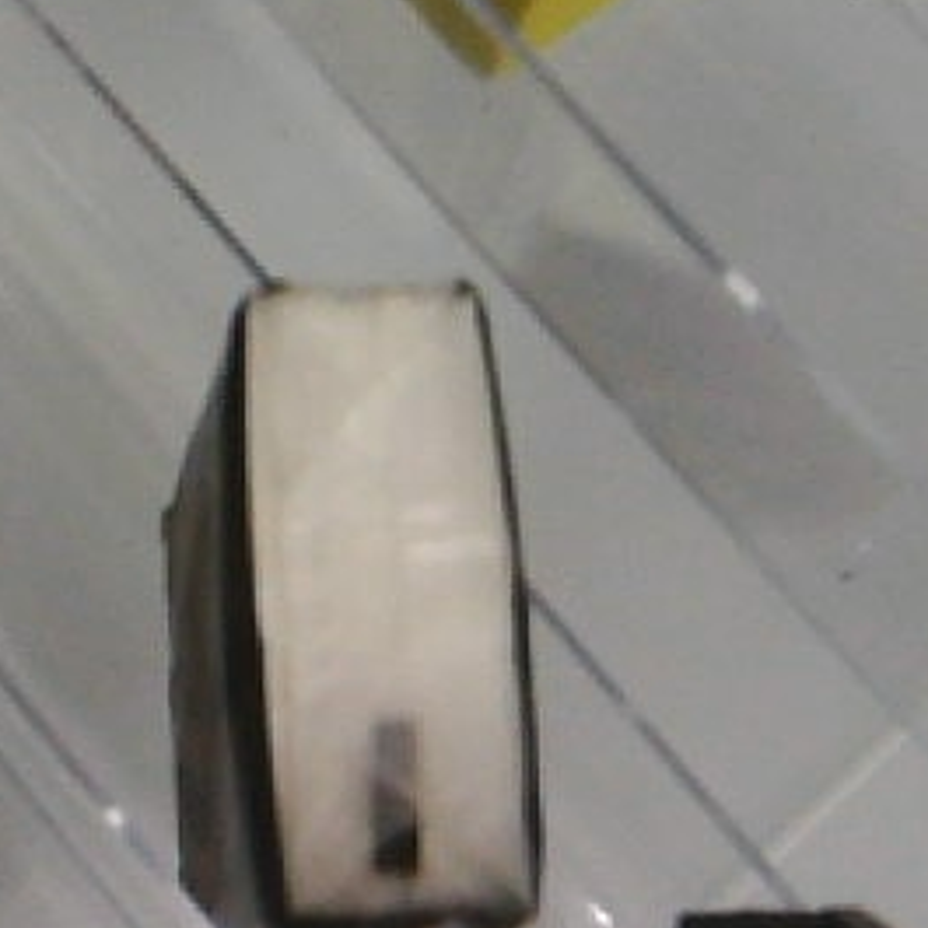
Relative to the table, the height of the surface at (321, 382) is 0.152 m.
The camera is 0.288 m above the table.
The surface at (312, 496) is 0.152 m above the table.
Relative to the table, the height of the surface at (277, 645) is 0.151 m.
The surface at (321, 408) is 0.152 m above the table.
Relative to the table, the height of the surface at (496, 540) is 0.152 m.
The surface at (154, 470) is 0.000 m above the table.
